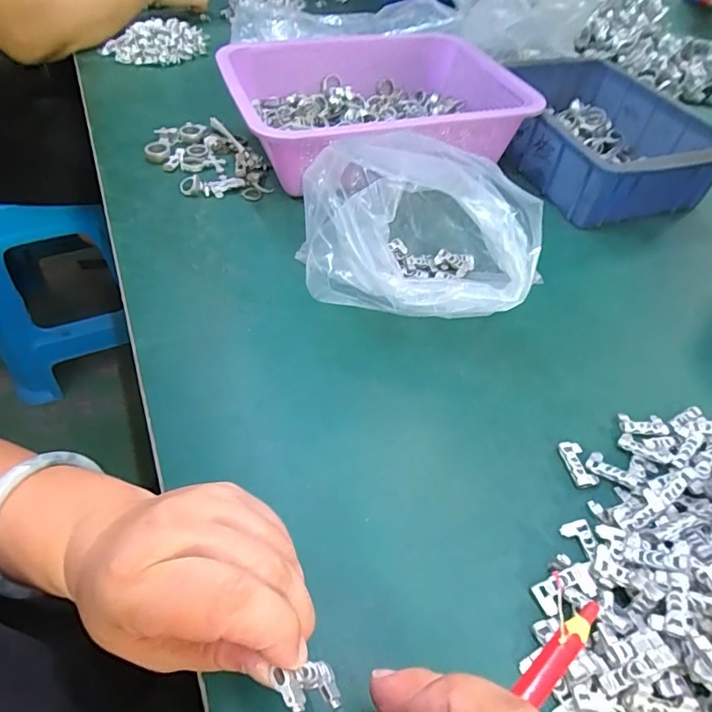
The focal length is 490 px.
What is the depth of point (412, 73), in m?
0.51
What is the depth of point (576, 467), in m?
0.32
